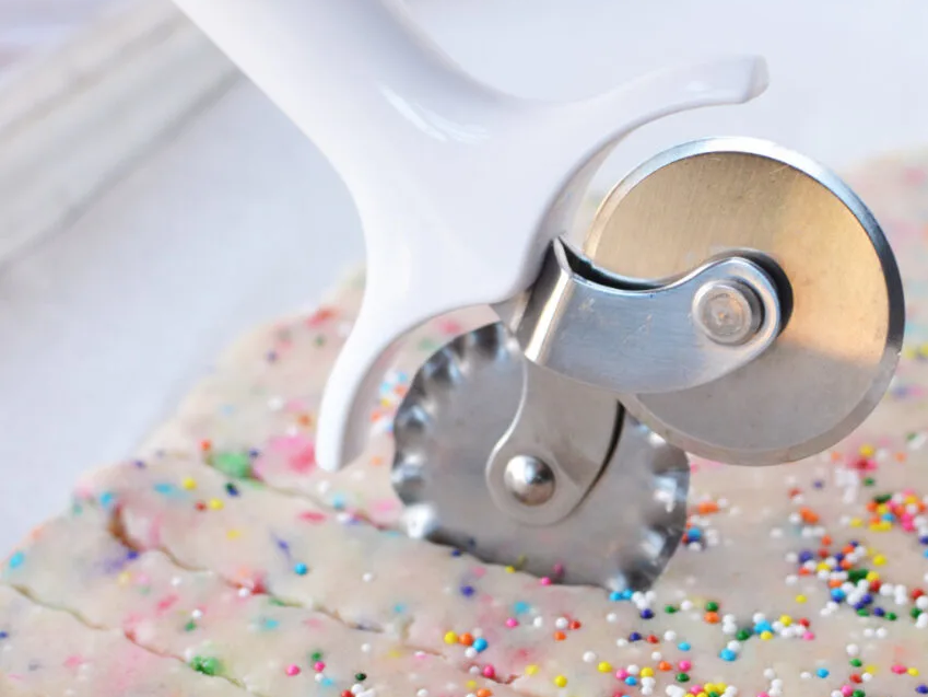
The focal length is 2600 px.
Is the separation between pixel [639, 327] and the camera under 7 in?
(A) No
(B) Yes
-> A
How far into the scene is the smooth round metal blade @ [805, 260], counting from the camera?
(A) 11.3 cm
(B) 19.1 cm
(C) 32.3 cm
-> C
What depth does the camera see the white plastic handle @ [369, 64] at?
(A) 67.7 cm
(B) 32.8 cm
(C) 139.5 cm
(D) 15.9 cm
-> B
